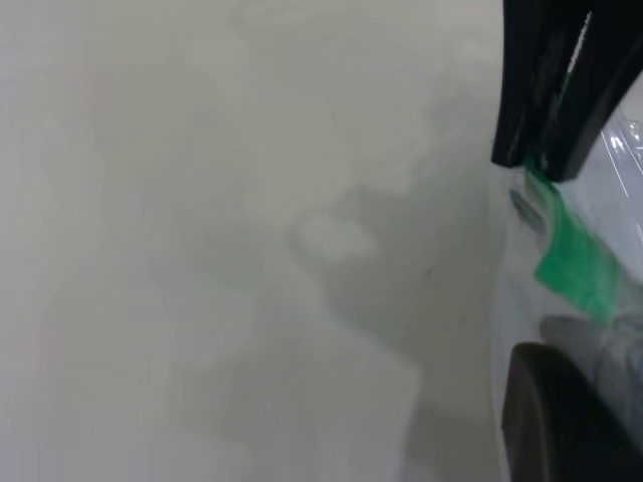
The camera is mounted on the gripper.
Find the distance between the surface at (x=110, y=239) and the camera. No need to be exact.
approximately 12 inches
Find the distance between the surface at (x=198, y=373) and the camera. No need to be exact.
approximately 10 inches
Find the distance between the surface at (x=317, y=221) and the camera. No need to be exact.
approximately 12 inches
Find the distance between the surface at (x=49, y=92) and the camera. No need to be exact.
approximately 14 inches
